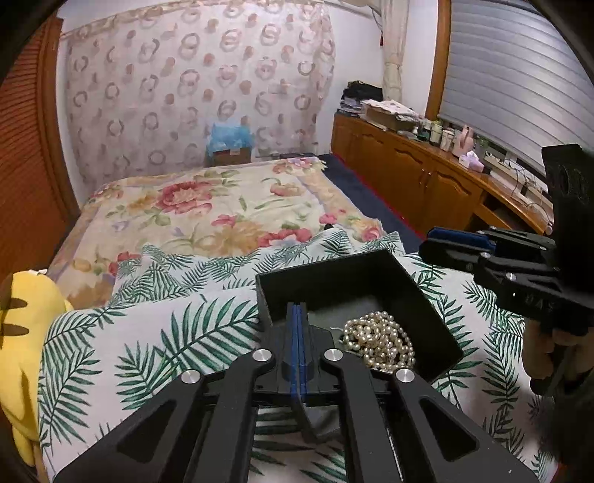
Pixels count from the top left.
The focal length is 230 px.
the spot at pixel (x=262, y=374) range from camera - 73mm
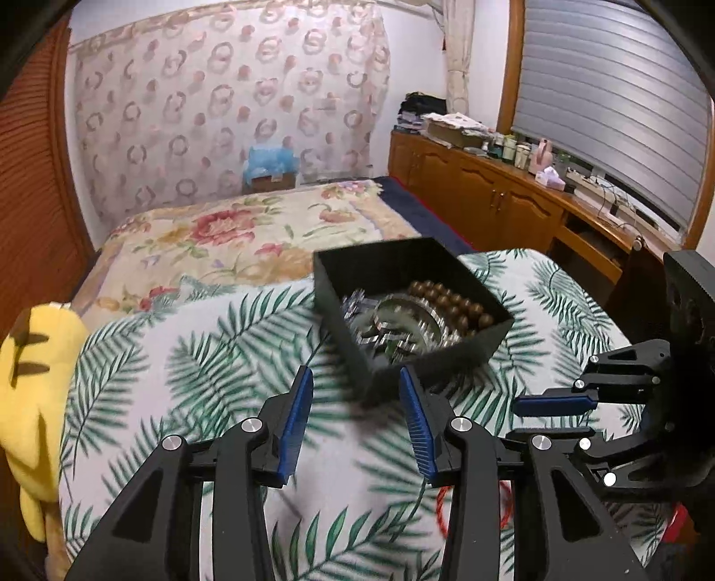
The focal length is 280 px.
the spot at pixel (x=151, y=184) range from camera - 1368mm
